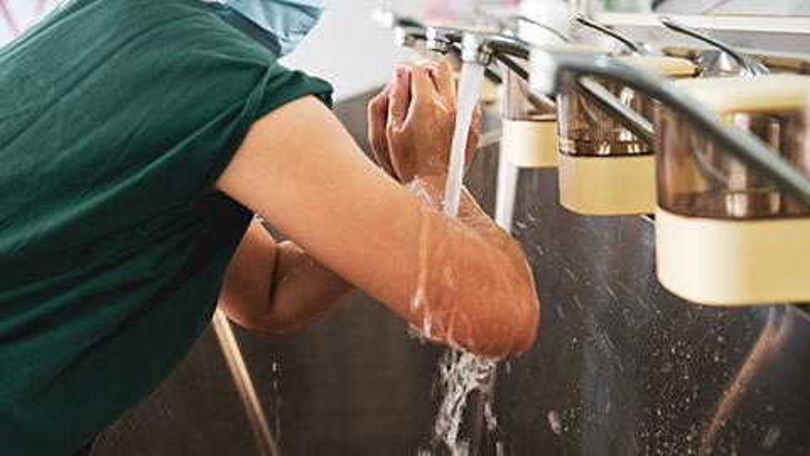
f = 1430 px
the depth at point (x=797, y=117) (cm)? Its depth is about 102.4 cm.
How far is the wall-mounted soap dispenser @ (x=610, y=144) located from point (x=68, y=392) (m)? That's roughly 0.558 m.
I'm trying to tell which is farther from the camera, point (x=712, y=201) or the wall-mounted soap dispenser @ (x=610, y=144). The wall-mounted soap dispenser @ (x=610, y=144) is more distant.
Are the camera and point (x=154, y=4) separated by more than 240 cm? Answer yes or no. No.
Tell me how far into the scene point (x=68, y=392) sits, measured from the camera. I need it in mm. 1351 mm.
